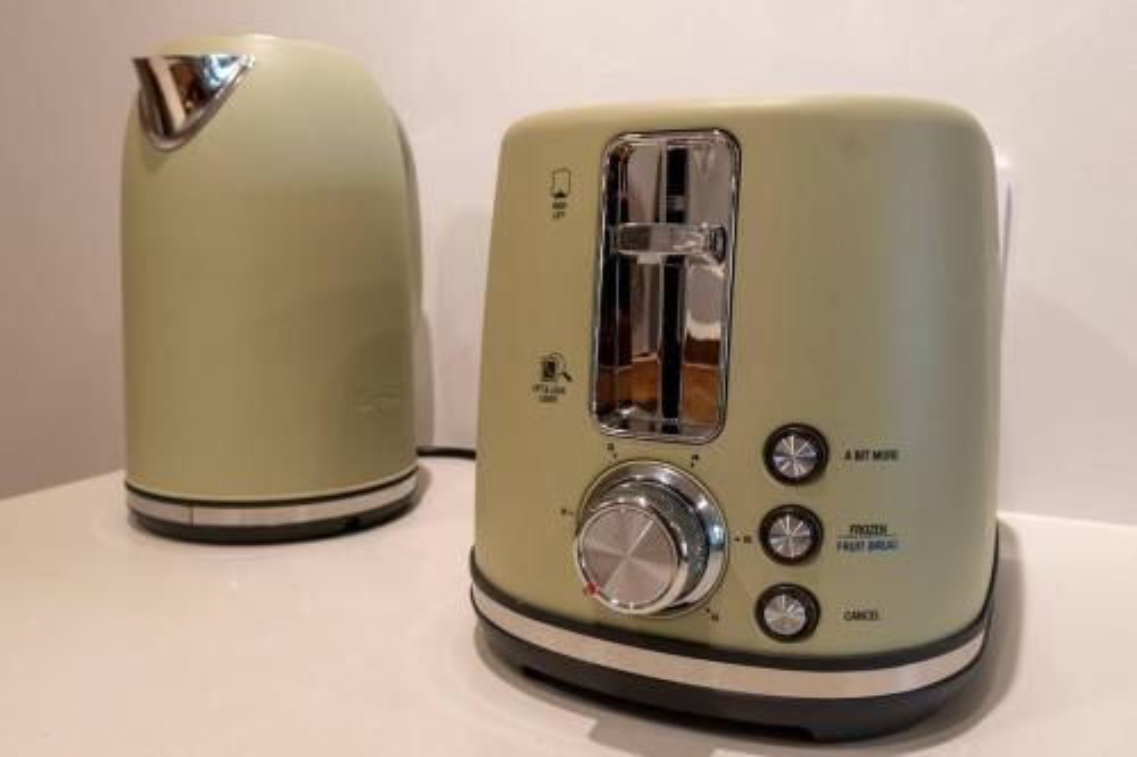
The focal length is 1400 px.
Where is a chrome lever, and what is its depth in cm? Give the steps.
Pixel: (671, 242)
Edges: (615, 239), (724, 244)
Apparent size = sqrt((724 - 615)^2 + (244 - 239)^2) = 109 px
Actual size: about 3.7 cm
Distance from the camera = focal length * actual size / apparent size = 1400 * 3.7 / 109 = 47.5 cm
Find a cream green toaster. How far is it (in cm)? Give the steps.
Pixel: (742, 408)
Edges: (742, 103), (742, 717)
Apparent size = 717 - 103 = 614 px
Actual size: about 20.3 cm
Distance from the camera = focal length * actual size / apparent size = 1400 * 20.3 / 614 = 46.3 cm
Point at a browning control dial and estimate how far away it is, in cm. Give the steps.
Pixel: (649, 539)
Edges: (624, 464), (674, 610)
Apparent size = sqrt((674 - 624)^2 + (610 - 464)^2) = 154 px
Actual size: about 5.1 cm
Distance from the camera = focal length * actual size / apparent size = 1400 * 5.1 / 154 = 46.4 cm
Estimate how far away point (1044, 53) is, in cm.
65.6
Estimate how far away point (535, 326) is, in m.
0.494
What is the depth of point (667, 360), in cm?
48.7
